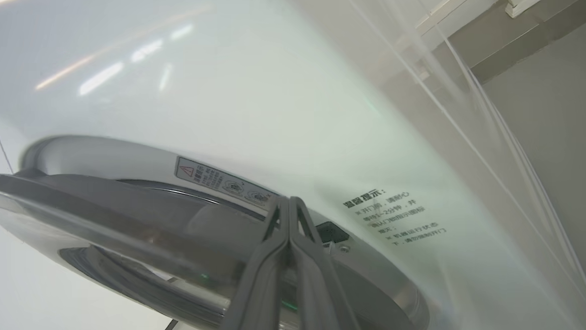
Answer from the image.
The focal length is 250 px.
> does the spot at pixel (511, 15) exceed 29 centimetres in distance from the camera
Yes
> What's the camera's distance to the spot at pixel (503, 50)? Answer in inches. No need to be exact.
27 inches
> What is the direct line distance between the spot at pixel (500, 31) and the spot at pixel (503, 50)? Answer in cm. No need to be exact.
6 centimetres
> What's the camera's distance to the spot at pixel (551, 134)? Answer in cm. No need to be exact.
55 centimetres
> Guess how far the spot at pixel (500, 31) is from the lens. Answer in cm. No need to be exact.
70 centimetres
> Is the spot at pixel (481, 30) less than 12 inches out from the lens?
No
